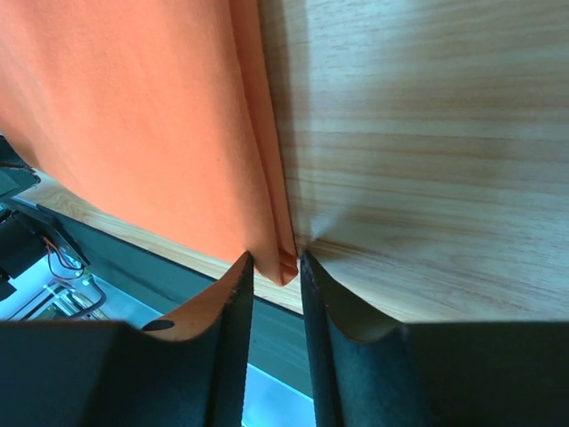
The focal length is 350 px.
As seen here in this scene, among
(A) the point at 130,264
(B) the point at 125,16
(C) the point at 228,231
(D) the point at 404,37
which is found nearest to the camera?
(D) the point at 404,37

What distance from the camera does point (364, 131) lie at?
9.0 cm

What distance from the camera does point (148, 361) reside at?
40 mm

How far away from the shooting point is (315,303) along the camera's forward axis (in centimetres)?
8.9

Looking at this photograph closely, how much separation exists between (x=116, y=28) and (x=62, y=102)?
0.268ft

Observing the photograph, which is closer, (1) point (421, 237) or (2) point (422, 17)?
(2) point (422, 17)

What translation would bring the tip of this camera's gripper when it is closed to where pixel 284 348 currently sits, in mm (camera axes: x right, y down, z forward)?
(3, 72, 85)

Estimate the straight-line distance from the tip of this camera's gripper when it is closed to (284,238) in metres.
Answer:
0.011

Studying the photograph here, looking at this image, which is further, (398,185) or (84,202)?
(84,202)

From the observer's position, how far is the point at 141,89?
136 millimetres

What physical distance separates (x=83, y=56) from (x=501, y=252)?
173mm

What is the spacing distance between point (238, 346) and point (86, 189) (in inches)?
7.73

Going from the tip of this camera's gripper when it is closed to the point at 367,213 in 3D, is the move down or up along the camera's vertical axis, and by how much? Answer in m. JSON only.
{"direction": "up", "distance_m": 0.020}

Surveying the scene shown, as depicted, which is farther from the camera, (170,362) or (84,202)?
(84,202)

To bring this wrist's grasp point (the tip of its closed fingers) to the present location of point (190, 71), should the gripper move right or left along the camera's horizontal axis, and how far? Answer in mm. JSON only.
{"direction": "left", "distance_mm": 29}

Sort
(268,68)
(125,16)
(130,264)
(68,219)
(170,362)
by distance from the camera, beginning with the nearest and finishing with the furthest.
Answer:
1. (170,362)
2. (268,68)
3. (125,16)
4. (130,264)
5. (68,219)

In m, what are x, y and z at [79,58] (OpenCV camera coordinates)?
(-0.088, -0.067, 0.149)

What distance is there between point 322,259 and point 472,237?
62mm

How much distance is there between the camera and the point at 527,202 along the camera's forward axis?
0.078m

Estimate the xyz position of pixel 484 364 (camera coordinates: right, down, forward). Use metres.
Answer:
(0.019, 0.014, 0.031)

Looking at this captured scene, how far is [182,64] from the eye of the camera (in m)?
0.113

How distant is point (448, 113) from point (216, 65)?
68mm

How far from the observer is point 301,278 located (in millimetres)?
143

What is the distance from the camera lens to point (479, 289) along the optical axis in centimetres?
10.4

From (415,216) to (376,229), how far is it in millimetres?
15

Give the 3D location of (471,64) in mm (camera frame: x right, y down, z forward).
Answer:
(37, -29, 66)

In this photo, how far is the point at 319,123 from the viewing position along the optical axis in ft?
0.316
